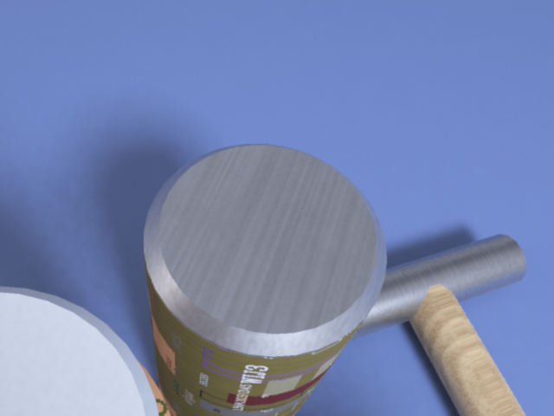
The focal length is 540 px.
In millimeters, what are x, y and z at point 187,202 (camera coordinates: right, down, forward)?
(-24, -2, 143)

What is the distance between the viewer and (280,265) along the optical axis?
5.36 inches

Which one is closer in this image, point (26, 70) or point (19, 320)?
point (19, 320)

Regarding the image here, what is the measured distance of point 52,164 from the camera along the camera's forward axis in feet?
0.950

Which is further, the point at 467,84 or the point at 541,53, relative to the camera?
the point at 541,53

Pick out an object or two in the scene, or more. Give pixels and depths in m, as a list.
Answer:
- hammer [446,323]: 0.243 m

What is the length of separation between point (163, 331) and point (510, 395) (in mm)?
161

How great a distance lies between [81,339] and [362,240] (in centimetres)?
8.0

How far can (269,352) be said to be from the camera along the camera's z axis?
0.414ft

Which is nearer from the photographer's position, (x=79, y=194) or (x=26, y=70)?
(x=79, y=194)

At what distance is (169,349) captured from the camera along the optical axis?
15.4 centimetres

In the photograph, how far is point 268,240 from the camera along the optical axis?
0.458ft

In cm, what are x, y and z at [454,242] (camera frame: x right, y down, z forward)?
(10.0, 1.9, 30.0)

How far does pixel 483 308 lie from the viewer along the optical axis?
279 millimetres

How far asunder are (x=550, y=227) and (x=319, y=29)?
205 mm

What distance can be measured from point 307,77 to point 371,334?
180mm

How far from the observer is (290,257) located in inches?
5.42

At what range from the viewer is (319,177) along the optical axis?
0.154m
